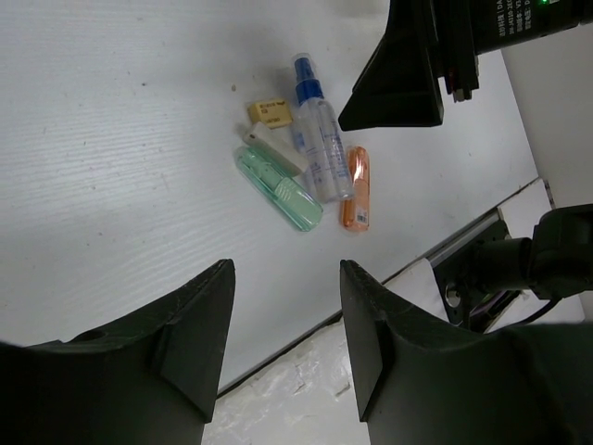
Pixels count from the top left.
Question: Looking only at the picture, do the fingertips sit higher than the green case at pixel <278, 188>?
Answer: No.

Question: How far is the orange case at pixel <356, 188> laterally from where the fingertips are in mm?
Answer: Right: 61 millimeters.

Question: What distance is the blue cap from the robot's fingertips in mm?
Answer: 211 millimeters.

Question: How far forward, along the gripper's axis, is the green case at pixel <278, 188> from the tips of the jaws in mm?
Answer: 125 millimeters.

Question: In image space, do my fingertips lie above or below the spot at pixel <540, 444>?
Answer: Above.

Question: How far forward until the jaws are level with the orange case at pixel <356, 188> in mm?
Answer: 165 millimeters.

